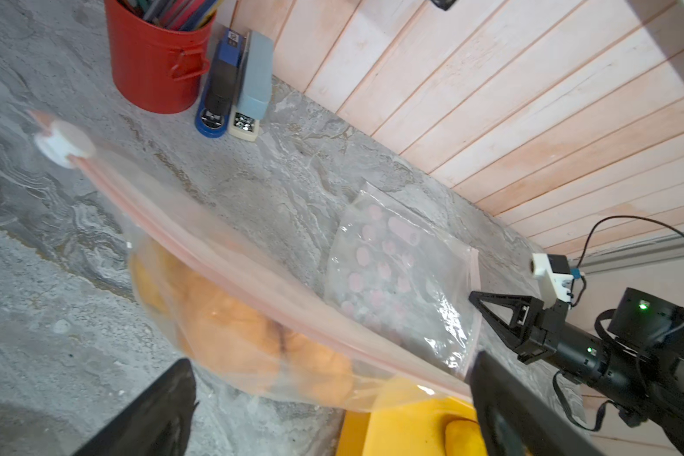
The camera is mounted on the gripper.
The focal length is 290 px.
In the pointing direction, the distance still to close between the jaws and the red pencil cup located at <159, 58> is 9 inches.
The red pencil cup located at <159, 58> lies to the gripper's left.
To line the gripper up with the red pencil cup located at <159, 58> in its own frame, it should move 6 inches left and 3 inches up.
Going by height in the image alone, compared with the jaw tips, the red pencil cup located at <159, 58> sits higher.
